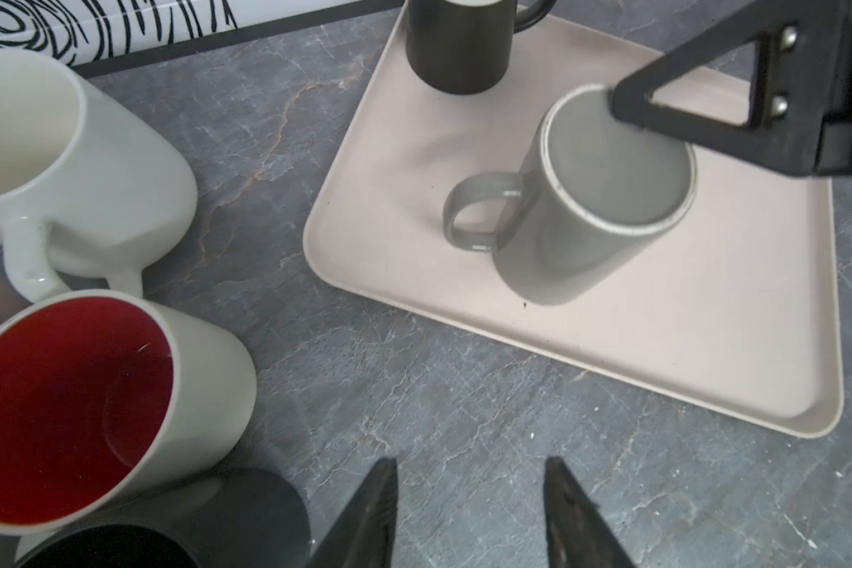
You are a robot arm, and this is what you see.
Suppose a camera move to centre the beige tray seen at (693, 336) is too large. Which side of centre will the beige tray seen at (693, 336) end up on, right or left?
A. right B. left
B
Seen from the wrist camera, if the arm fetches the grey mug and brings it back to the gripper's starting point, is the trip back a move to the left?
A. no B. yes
B
